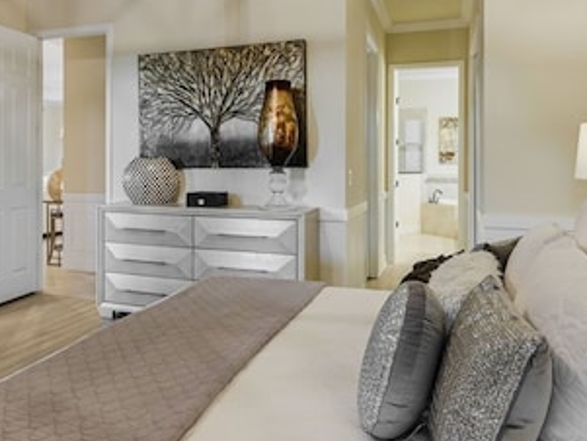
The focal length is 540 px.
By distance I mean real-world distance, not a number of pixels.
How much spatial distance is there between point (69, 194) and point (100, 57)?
4.82 ft

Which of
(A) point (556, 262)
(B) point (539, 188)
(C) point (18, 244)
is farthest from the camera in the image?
(C) point (18, 244)

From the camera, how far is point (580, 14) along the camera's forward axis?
11.0 feet

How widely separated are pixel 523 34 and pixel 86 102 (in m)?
4.08

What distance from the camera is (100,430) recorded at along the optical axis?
1134 mm

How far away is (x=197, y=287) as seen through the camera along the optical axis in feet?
7.52

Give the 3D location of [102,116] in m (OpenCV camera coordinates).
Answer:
(-1.99, -1.09, 5.31)

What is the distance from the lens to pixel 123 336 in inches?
66.7

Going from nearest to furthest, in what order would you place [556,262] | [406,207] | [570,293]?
[570,293] < [556,262] < [406,207]

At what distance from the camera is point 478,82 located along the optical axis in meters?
4.04

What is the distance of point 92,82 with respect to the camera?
5.36 meters

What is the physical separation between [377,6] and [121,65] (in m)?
2.50

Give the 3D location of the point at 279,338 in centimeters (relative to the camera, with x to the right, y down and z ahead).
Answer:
(-5, 37, 178)

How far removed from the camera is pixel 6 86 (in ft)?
13.2

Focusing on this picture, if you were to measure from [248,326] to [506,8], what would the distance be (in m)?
2.80

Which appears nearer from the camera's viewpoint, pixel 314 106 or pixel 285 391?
pixel 285 391

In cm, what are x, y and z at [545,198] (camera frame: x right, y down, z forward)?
(155, -16, 355)

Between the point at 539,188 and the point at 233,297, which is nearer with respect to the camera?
the point at 233,297

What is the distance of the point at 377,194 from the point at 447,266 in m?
3.89

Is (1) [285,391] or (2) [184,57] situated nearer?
(1) [285,391]

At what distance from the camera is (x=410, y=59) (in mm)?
6111

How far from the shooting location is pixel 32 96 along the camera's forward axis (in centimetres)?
429

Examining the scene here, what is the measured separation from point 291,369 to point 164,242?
2.37 m
